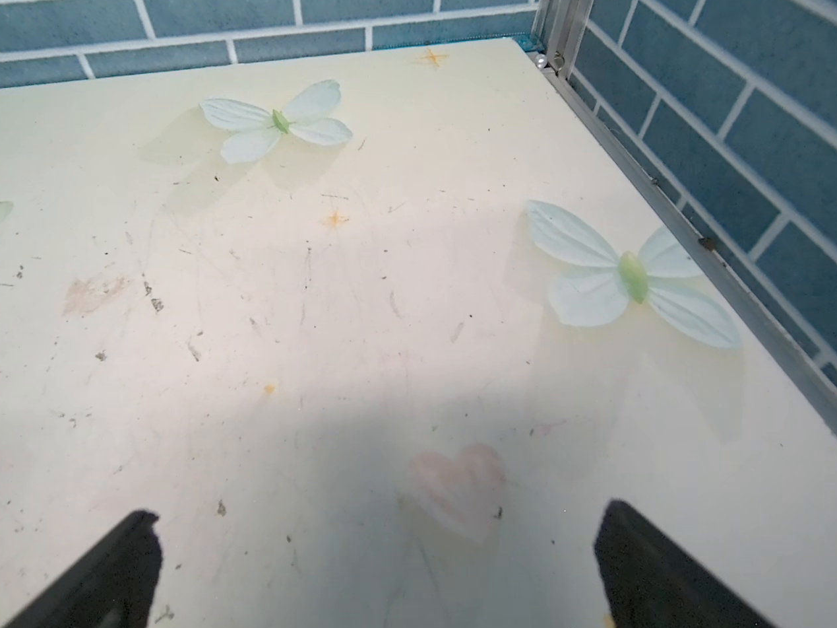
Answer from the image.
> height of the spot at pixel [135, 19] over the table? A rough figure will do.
~3 cm.
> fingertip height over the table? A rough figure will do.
~7 cm.
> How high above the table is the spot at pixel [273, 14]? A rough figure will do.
~2 cm.
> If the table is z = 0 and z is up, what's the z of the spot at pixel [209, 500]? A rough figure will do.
~0 cm.
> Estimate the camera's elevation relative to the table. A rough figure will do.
~18 cm.
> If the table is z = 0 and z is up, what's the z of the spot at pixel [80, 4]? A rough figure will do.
~4 cm.
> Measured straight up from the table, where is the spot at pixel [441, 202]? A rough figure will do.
~0 cm.
